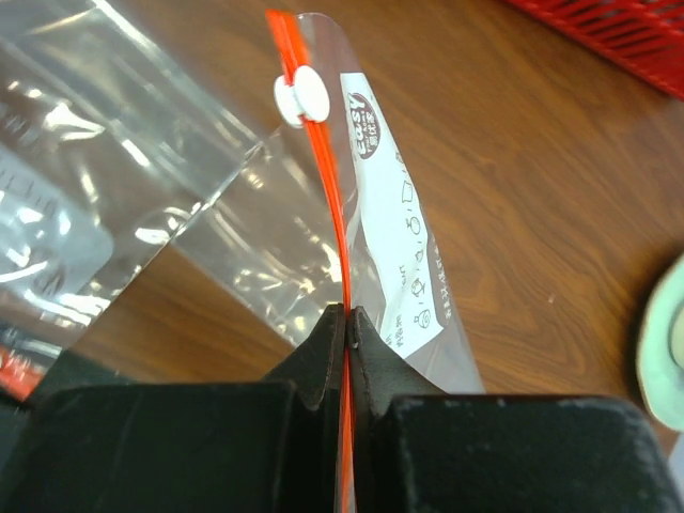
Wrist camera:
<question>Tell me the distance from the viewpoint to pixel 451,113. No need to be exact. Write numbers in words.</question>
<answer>Thirty centimetres.</answer>
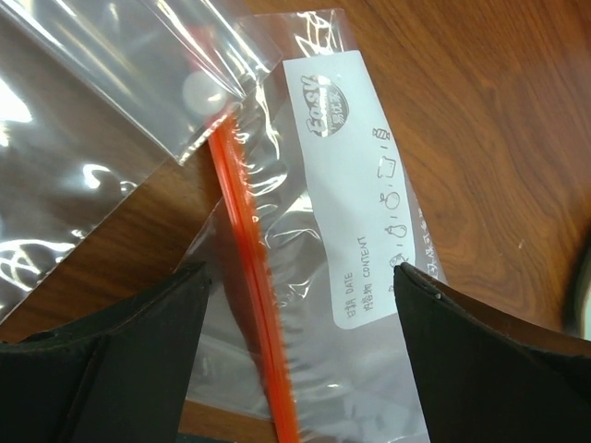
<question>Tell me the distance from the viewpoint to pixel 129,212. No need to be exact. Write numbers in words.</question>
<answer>Fourteen centimetres.</answer>
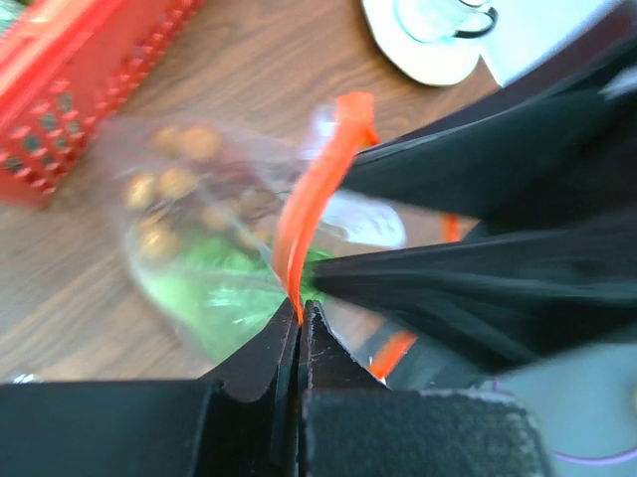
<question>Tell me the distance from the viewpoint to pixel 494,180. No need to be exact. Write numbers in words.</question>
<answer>Sixteen centimetres.</answer>
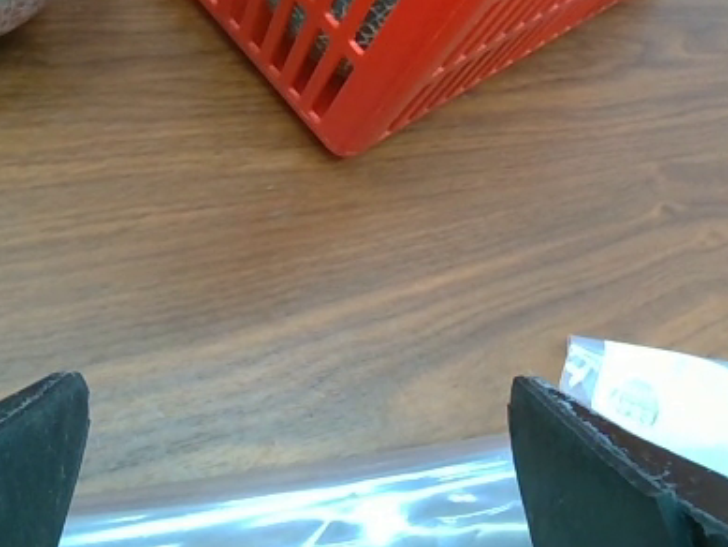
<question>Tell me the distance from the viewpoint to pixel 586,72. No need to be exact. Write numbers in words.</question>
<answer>Forty-four centimetres.</answer>
